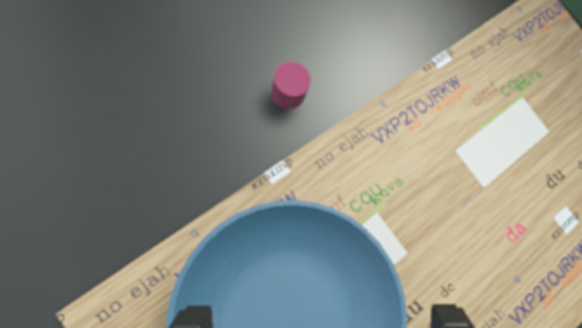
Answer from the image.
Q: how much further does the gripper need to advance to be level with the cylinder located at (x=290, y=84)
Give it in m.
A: Approximately 0.139 m.
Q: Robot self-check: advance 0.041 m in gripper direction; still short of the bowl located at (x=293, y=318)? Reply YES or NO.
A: YES.
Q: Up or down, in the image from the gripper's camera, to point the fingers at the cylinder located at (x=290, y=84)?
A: Up.
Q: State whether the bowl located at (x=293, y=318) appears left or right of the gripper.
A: Left.
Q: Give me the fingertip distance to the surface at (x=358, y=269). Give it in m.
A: Approximately 0.108 m.
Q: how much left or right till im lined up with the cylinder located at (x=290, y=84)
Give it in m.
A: 0.020 m to the left.
